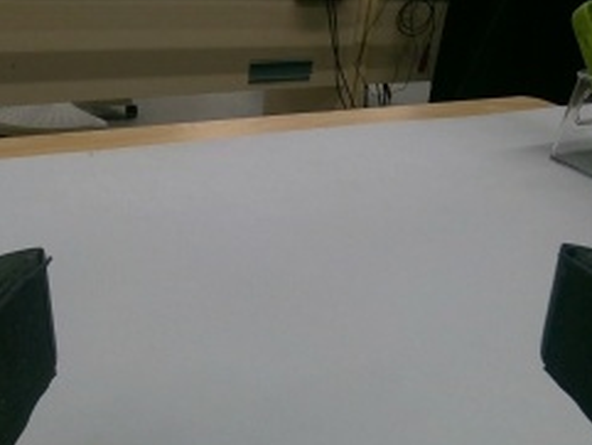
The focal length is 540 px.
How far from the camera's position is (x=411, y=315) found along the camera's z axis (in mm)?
262

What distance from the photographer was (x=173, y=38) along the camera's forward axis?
4.579 ft

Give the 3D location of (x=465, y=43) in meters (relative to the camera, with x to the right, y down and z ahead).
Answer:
(0.473, -0.506, 1.571)

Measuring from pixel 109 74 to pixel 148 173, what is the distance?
3.693 feet

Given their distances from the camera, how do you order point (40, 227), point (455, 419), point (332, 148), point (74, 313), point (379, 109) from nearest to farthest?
point (455, 419), point (74, 313), point (40, 227), point (332, 148), point (379, 109)

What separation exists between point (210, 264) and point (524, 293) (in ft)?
0.54

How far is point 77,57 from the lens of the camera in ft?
4.26

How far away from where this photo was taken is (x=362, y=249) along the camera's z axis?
1.017ft

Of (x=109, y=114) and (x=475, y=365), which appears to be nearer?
(x=475, y=365)

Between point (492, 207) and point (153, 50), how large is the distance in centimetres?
121.3

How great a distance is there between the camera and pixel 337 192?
1.226 feet

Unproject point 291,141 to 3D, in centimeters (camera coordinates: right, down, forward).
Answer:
(-0.5, -6.7, 44.9)

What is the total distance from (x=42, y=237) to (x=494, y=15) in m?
1.47

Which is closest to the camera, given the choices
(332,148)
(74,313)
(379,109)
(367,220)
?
(74,313)

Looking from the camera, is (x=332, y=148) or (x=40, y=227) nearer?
(x=40, y=227)

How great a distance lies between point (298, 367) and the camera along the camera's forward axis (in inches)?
8.71

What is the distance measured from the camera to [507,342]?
25.3cm

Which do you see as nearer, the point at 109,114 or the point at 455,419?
the point at 455,419

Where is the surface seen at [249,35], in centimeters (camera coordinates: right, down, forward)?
(-13.4, -52.3, 150.1)

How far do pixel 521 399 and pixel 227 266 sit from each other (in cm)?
14.7

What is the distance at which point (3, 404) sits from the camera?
0.234 feet

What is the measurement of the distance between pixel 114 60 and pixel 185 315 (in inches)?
50.08

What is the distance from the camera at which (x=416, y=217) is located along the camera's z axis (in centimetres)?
35.5
